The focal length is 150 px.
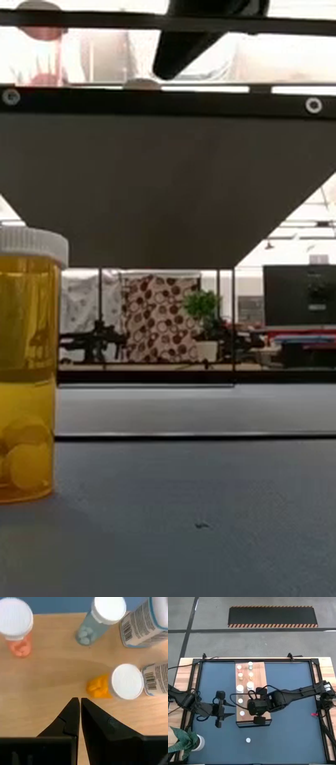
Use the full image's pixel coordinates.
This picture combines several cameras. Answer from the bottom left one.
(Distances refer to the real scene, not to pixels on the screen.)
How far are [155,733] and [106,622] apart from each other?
0.148 meters

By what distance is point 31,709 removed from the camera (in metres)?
0.150

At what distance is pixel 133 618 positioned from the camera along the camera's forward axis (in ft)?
0.538

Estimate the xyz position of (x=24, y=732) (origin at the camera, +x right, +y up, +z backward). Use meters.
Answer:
(-0.059, -0.051, -0.145)

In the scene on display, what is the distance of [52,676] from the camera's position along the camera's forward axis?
160mm

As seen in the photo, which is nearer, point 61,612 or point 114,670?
point 114,670

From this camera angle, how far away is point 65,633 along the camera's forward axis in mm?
170

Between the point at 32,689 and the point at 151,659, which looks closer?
the point at 32,689

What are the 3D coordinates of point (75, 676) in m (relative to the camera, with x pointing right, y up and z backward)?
(-0.009, 0.006, -0.168)

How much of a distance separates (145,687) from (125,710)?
0.112ft

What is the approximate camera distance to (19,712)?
14.5 centimetres

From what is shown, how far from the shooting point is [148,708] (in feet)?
0.634

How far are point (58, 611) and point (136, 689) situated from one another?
10.98 inches

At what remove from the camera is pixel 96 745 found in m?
0.071

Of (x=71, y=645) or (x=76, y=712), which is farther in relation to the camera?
(x=71, y=645)

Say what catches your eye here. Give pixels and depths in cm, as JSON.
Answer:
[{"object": "white cap", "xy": [100, 618], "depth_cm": 12.1}]

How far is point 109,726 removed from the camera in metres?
0.068

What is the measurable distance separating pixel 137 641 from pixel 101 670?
0.169ft
